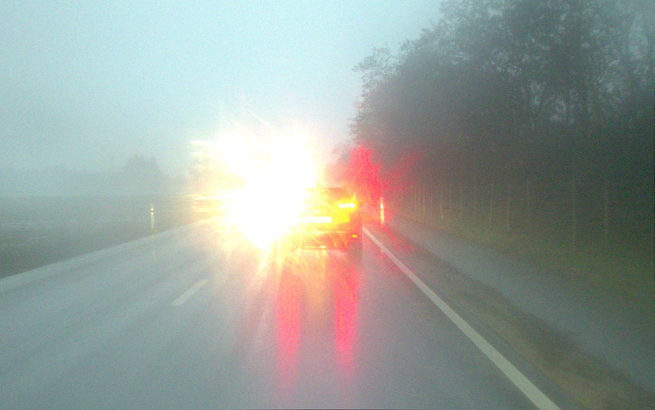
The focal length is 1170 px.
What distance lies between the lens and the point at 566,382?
9.78 m

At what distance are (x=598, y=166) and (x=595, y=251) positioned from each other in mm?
5475

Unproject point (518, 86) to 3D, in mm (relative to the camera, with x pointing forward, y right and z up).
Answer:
(38123, 6280, 3683)

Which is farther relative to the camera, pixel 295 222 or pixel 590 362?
pixel 295 222

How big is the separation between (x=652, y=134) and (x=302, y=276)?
1289cm

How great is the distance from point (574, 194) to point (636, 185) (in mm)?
4603

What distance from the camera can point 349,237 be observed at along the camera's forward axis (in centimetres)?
2165

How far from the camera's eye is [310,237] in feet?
71.1

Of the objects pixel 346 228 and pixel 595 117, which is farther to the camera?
pixel 595 117

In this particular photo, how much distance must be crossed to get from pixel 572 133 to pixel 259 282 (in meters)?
19.8

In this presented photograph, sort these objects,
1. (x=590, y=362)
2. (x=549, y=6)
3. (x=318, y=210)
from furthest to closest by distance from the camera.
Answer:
1. (x=549, y=6)
2. (x=318, y=210)
3. (x=590, y=362)

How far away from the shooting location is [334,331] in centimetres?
2165

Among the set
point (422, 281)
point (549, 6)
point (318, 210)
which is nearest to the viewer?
point (422, 281)

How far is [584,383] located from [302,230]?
40.2ft

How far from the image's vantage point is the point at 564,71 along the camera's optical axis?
38387mm

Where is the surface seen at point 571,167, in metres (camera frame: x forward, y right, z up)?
(39.20, 8.25, 1.10)

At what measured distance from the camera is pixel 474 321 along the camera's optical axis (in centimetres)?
1292

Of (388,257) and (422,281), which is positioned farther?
(388,257)

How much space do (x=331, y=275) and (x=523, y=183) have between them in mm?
22780

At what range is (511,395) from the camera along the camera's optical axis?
360 inches

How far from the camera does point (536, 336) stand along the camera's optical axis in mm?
13055

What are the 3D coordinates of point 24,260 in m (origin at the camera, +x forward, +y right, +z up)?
(24.92, -6.43, -1.27)

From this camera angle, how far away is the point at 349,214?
21.7m
